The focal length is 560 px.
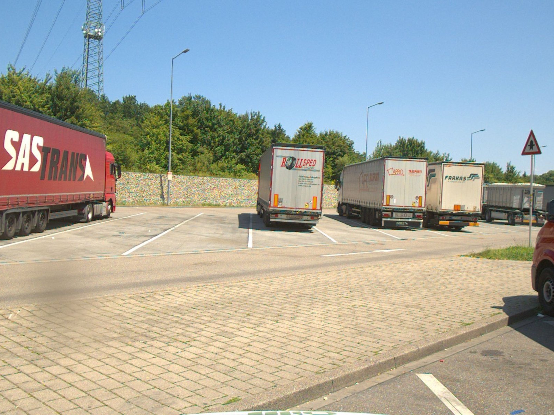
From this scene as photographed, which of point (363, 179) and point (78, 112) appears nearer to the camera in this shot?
point (363, 179)

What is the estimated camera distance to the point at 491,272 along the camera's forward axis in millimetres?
12075

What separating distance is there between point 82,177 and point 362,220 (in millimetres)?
19834

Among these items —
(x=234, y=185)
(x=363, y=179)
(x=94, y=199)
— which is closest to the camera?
(x=94, y=199)

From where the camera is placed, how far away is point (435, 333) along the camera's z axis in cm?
642

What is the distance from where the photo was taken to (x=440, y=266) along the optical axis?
12.7 meters

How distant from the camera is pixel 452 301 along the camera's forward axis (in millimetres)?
8432

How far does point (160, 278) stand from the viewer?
10559mm

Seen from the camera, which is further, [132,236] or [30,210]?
[132,236]

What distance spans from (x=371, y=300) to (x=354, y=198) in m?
32.7

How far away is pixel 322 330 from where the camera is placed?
632cm

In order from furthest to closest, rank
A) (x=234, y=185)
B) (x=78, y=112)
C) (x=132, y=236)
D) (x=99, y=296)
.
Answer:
(x=234, y=185), (x=78, y=112), (x=132, y=236), (x=99, y=296)

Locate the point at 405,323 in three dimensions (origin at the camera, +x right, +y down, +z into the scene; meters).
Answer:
(1.56, 1.35, 6.85)

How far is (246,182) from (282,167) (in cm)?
2929

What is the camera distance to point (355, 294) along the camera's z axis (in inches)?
345

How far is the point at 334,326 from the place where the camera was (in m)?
6.54

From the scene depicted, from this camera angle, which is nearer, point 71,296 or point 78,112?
point 71,296

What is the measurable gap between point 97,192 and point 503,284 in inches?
814

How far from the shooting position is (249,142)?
59.8 m

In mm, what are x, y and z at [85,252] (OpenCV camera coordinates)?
(-5304, 1197, 15361)

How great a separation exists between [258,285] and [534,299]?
171 inches

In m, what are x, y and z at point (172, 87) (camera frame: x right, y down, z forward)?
(-8.91, -9.81, 47.53)

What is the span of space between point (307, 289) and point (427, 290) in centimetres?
205
